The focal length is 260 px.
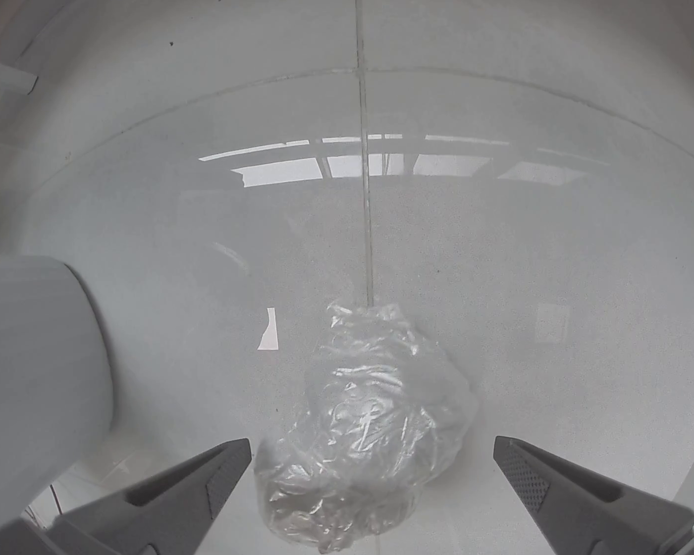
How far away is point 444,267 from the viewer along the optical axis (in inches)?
5.24

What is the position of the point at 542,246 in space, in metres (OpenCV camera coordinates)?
(0.112, -0.022, 0.126)

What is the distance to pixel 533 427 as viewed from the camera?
5.01 inches

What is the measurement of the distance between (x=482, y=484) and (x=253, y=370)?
17.9cm

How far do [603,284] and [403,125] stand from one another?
159 millimetres

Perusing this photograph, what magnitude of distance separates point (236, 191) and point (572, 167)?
203 mm

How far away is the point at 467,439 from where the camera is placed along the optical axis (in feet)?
0.435

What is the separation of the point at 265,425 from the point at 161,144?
0.201 m

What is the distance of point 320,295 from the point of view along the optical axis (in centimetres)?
14.0

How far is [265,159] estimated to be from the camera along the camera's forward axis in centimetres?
14.1

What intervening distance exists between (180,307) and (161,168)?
94 mm

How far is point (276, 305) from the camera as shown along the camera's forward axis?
14.3cm

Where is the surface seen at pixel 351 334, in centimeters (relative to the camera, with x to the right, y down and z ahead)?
(0.2, 3.1, 13.9)

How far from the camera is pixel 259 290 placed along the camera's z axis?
14.4 cm

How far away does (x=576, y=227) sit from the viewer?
0.122 metres

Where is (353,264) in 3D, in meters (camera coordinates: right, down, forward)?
(0.004, -0.007, 0.138)

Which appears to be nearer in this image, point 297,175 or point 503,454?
point 503,454

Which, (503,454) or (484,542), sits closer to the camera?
(503,454)

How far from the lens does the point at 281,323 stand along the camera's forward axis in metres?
0.143

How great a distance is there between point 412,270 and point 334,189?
60 millimetres
